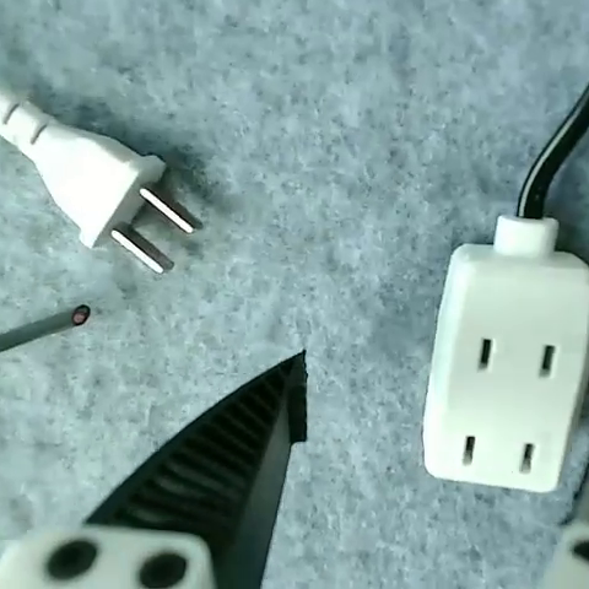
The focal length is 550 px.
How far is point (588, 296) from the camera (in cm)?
10.2
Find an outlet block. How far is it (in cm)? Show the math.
Pixel: (508, 356)
Edges: (493, 485), (534, 218)
Size in pixels = √((534 − 493)² + (485 − 218)²) = 270 px
True size ≈ 5.5 cm
Depth = focal length × true size ÷ size in pixels = 550 × 5.5 ÷ 270 = 11.2 cm
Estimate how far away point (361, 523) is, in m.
0.147
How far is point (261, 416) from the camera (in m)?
0.108
